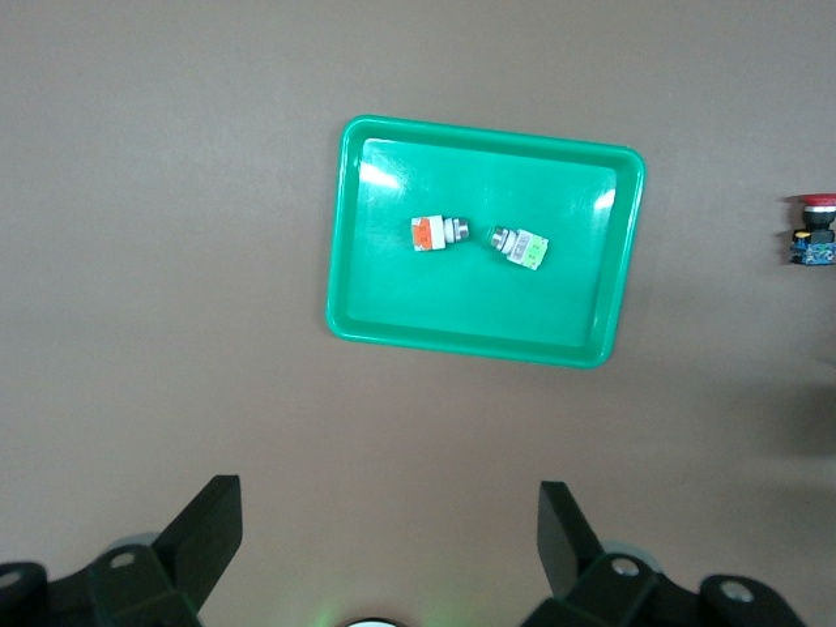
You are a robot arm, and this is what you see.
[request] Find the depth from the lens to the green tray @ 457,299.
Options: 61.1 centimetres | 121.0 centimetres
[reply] 61.1 centimetres
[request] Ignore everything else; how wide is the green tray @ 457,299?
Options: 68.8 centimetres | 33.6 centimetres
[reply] 33.6 centimetres
